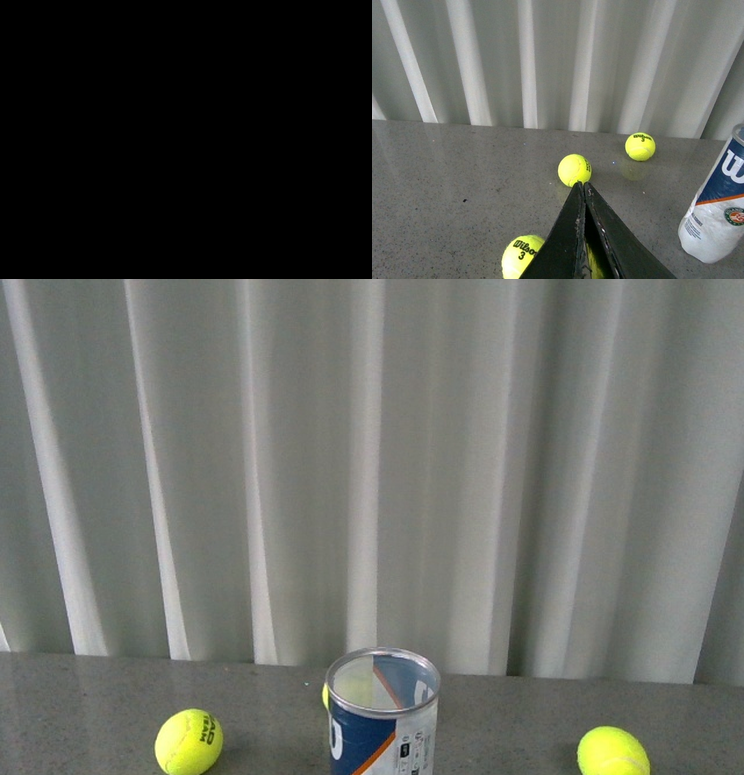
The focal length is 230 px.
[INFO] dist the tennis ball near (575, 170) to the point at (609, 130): 0.298 m
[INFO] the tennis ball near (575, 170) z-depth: 0.444 m
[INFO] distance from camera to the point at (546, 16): 0.511 m
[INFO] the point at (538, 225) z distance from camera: 0.394 m
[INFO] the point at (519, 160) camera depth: 0.544 m
